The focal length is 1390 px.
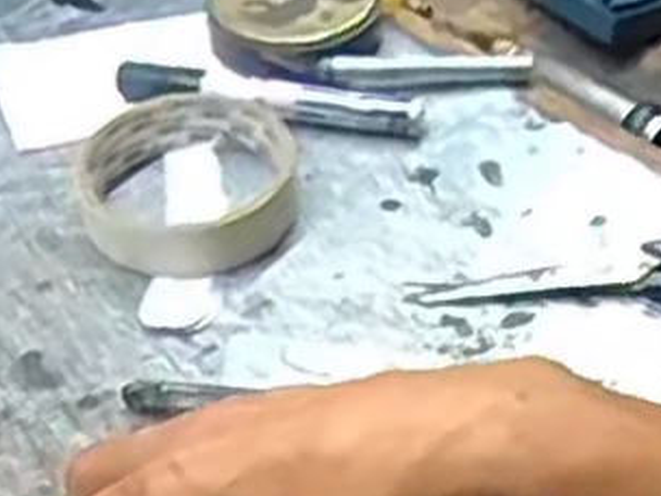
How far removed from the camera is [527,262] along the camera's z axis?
51.9 cm

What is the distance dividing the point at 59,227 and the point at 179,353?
0.086 metres

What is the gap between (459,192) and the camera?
55.7 centimetres

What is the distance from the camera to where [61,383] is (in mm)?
495

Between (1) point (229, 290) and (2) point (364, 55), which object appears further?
(2) point (364, 55)

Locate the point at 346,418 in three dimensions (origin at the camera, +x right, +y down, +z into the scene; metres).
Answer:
(0.004, 0.042, 0.345)

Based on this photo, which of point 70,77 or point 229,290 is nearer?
point 229,290

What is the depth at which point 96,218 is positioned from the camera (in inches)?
21.26

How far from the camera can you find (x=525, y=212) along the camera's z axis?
0.542 meters

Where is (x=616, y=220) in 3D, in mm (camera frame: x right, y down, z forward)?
(110, -11, 529)

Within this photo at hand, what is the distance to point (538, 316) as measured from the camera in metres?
0.498

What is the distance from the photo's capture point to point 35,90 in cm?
61.9

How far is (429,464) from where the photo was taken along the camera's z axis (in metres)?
0.326

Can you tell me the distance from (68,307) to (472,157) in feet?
0.564

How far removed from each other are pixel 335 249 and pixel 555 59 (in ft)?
0.557

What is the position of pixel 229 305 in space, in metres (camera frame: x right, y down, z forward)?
(-0.037, 0.021, 0.518)

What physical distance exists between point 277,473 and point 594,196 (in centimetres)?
24.7

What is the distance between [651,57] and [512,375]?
364 mm

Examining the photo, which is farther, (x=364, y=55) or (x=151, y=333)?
(x=364, y=55)

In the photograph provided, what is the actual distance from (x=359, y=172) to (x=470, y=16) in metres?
0.162

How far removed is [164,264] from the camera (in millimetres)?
532
